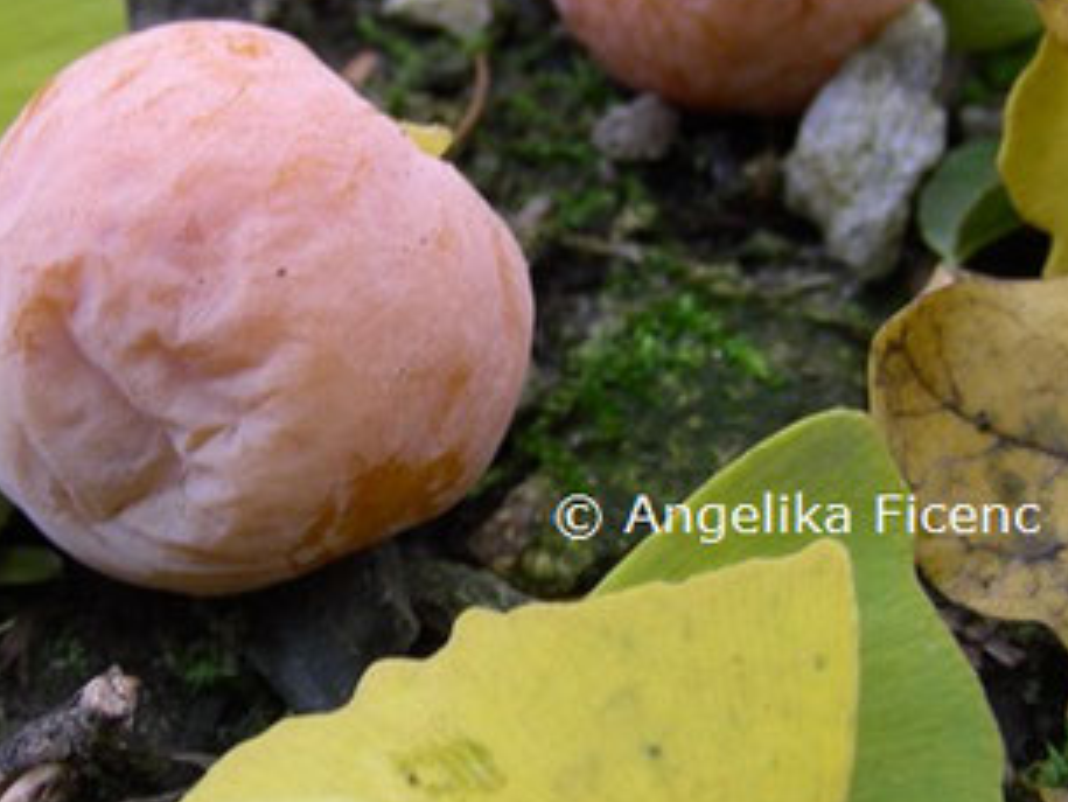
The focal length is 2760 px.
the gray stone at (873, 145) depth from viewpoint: 15.7 centimeters
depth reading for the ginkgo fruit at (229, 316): 12.8 centimeters
